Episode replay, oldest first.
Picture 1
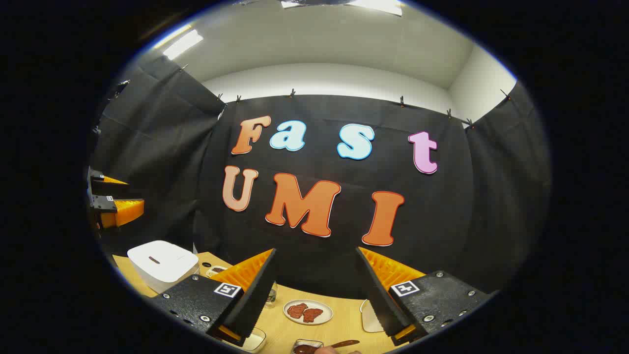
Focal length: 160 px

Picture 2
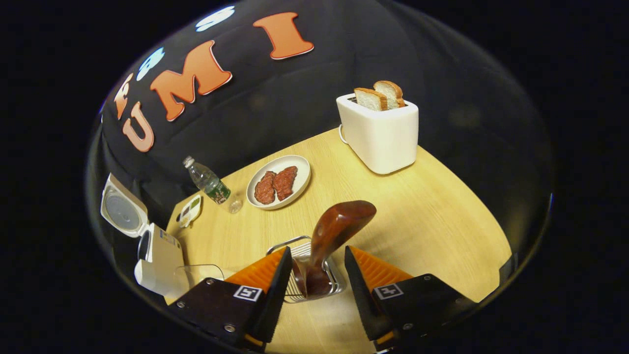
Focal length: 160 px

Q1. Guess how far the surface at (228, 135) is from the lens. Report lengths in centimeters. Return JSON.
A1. {"answer_cm": 54.3}

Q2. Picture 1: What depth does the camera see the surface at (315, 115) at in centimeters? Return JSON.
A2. {"answer_cm": 88.3}

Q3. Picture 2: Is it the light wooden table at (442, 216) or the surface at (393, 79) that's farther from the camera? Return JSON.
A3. {"answer": "surface at (393, 79)"}

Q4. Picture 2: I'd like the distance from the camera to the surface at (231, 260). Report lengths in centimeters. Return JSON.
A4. {"answer_cm": 28.9}

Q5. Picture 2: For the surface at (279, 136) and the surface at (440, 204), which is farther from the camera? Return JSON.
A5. {"answer": "surface at (279, 136)"}

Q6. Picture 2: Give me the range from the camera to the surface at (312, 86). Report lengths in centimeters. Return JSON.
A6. {"answer_cm": 47.5}

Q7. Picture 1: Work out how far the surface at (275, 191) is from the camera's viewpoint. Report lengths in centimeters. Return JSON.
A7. {"answer_cm": 81.3}

